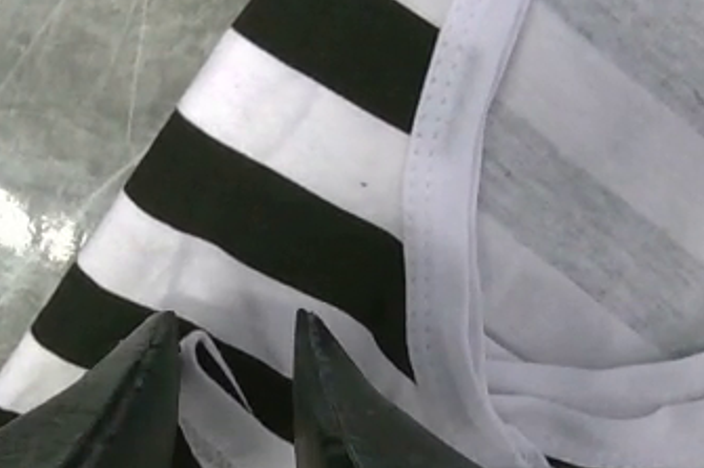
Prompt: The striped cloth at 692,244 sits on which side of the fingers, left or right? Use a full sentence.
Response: The striped cloth at 692,244 is positioned to the gripper's right.

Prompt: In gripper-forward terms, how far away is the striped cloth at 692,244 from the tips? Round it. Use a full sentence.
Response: Measured along the approach axis, the fingertips are short of the striped cloth at 692,244 by 1 in.

